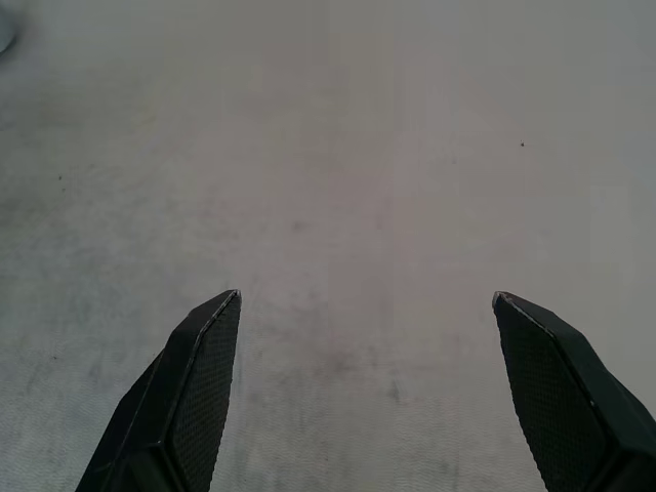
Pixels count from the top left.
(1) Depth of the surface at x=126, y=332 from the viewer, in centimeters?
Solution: Around 15.8 centimeters.
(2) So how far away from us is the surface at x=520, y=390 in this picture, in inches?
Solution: The surface at x=520, y=390 sits about 3.5 inches away.
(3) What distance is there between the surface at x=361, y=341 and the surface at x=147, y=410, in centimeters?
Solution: I get 10.1 centimeters.
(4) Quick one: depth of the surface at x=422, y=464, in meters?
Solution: Close to 0.131 meters.
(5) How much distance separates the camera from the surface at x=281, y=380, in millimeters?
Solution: 148 millimeters, roughly.
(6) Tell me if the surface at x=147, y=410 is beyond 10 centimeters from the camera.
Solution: nope
